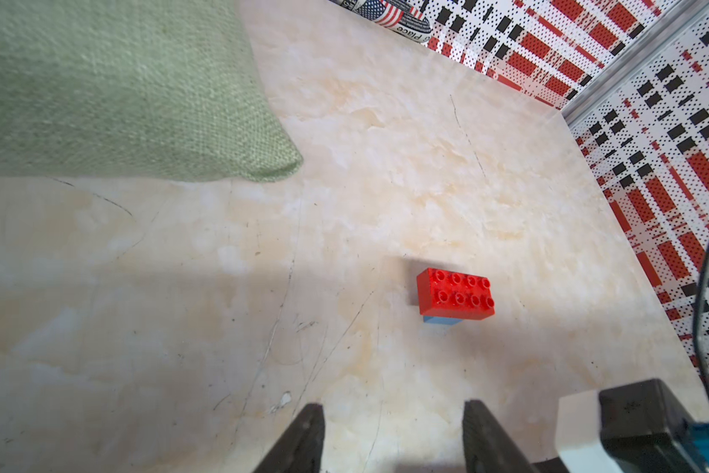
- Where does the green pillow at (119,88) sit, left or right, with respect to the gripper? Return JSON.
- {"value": "left"}
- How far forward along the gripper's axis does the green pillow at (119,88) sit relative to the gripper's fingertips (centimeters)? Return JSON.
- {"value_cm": 5.1}
